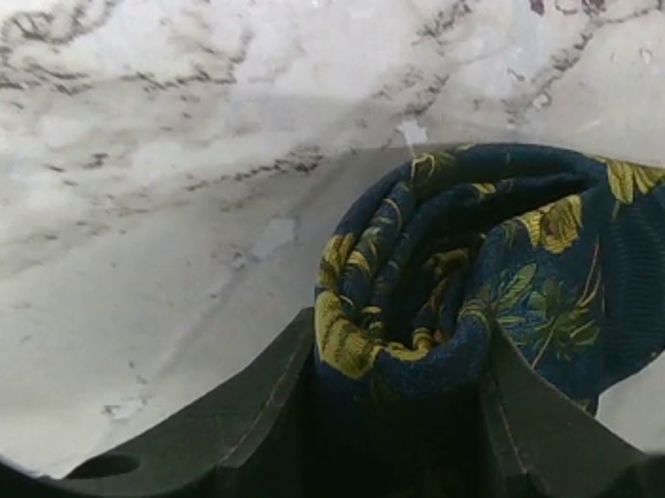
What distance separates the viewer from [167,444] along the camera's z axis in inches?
3.21

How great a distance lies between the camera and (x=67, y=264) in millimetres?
172

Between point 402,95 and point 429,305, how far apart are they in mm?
64

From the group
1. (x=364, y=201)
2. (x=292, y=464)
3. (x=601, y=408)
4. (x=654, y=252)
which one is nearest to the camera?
(x=292, y=464)

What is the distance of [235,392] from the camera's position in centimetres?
10.1

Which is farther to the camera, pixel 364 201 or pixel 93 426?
pixel 93 426

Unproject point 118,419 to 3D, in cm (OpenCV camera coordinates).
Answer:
(-5.0, 4.0, 18.5)

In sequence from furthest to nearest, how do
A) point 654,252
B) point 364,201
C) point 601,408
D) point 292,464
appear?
point 601,408
point 654,252
point 364,201
point 292,464

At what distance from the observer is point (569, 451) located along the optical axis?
0.252 feet

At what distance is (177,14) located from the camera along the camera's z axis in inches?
6.36

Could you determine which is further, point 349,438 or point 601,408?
point 601,408

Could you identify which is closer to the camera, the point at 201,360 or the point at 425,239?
the point at 425,239

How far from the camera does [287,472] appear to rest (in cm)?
7.3

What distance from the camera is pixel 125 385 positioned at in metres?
0.18

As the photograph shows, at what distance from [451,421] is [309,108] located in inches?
4.02

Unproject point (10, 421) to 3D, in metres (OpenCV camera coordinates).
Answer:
(-0.072, 0.039, 0.180)

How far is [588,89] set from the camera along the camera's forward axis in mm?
187

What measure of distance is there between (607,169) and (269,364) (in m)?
0.10

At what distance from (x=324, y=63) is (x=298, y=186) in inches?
1.15

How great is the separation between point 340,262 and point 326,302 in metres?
0.01

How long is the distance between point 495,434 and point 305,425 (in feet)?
0.07

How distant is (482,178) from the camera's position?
15.8 centimetres

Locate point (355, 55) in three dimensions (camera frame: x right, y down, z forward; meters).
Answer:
(0.006, -0.045, 0.172)
